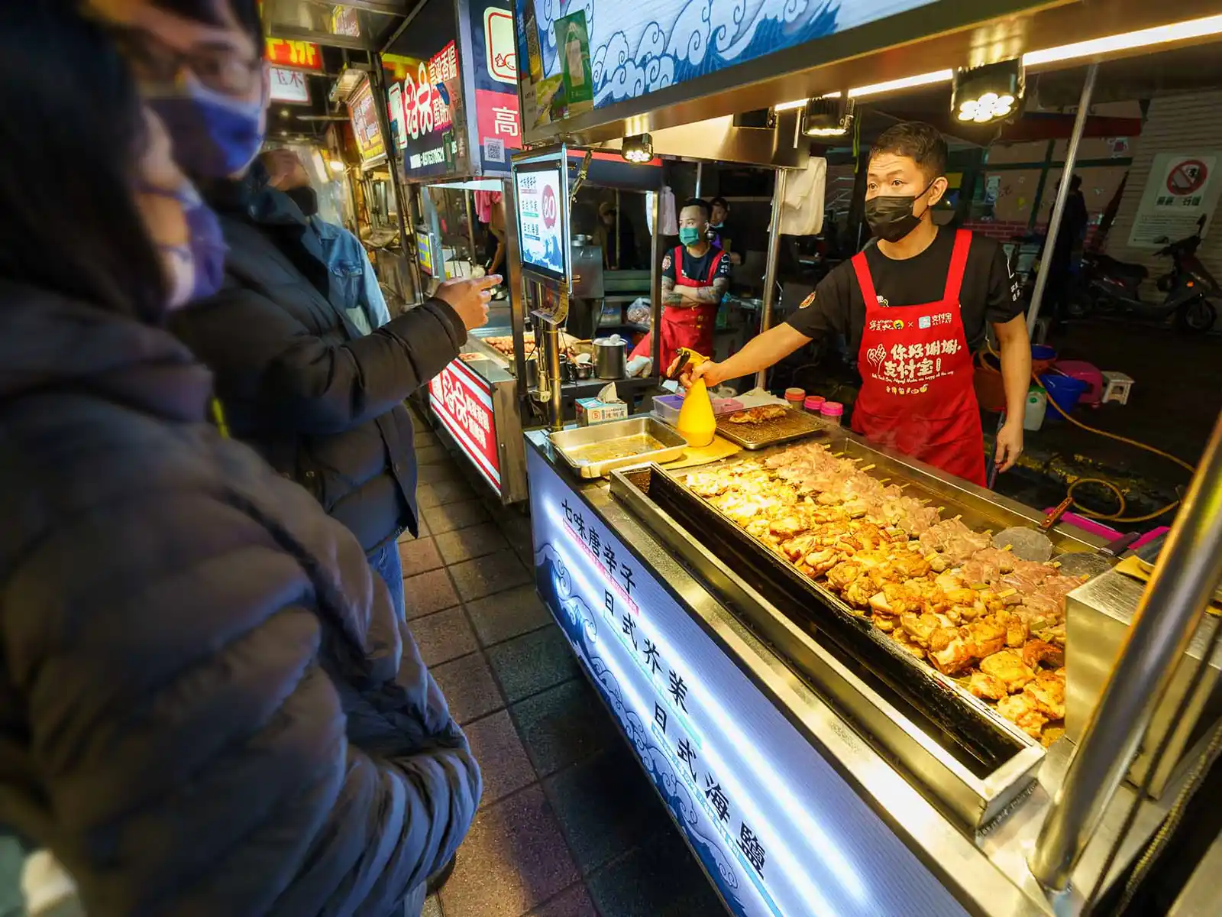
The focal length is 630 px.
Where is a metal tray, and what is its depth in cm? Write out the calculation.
Location: (612, 434)
Endpoints: (555, 450), (684, 439)
Span in pixels = sqrt((684 - 555)^2 + (450 - 439)^2) = 129 px
Real span ≈ 30.9 cm
Depth = focal length * real span / span in pixels = 630 * 30.9 / 129 = 150.9 cm
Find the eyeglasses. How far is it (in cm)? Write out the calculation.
Location: (193, 60)
Endpoints: (115, 42), (258, 77)
Span in pixels = sqrt((258 - 115)^2 + (77 - 42)^2) = 147 px
Real span ≈ 13.1 cm
Depth = focal length * real span / span in pixels = 630 * 13.1 / 147 = 56.1 cm
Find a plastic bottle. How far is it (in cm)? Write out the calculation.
Location: (696, 409)
Endpoints: (692, 350), (699, 448)
Span in pixels = sqrt((699 - 692)^2 + (448 - 350)^2) = 98 px
Real span ≈ 22.6 cm
Depth = focal length * real span / span in pixels = 630 * 22.6 / 98 = 145.3 cm
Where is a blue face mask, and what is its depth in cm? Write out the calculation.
Location: (195, 247)
Endpoints: (186, 191), (205, 297)
Span in pixels = sqrt((205 - 186)^2 + (297 - 191)^2) = 108 px
Real span ≈ 10.0 cm
Depth = focal length * real span / span in pixels = 630 * 10.0 / 108 = 58.3 cm
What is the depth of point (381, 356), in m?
1.089
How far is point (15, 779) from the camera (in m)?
0.470
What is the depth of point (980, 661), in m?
0.858
